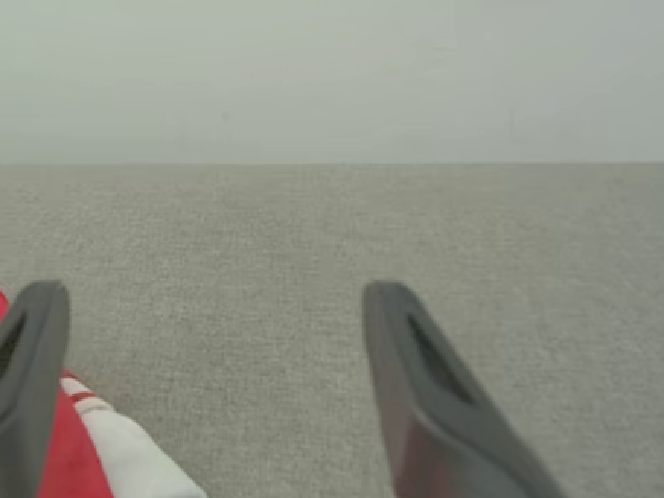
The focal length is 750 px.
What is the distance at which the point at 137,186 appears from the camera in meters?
0.445

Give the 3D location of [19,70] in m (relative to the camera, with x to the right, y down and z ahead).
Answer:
(-0.266, -0.154, 0.603)

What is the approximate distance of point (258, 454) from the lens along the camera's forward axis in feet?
0.874

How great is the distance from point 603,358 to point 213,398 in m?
0.159

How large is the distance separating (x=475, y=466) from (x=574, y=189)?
0.400 m

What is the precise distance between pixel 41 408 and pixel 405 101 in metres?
0.571

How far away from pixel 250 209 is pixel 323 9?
238 mm

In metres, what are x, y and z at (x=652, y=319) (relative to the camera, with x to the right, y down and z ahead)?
(0.137, 0.030, 0.348)

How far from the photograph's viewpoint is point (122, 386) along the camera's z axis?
0.951ft

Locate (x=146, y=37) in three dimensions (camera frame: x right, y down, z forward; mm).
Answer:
(-151, -174, 594)

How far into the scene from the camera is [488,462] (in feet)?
0.261

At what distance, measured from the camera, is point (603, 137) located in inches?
25.70

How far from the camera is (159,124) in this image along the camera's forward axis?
24.91 inches

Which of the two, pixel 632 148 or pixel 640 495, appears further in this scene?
pixel 632 148

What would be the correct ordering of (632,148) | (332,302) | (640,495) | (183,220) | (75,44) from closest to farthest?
(640,495) → (332,302) → (183,220) → (75,44) → (632,148)

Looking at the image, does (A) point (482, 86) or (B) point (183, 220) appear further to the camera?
(A) point (482, 86)

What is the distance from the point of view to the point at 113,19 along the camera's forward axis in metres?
0.584

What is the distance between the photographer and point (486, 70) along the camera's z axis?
62.0 cm

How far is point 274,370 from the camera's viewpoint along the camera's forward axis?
303mm

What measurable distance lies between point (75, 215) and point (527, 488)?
14.65 inches

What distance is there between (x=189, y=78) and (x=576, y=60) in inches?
12.06

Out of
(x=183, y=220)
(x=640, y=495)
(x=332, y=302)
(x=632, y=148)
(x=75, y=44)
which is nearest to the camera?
(x=640, y=495)
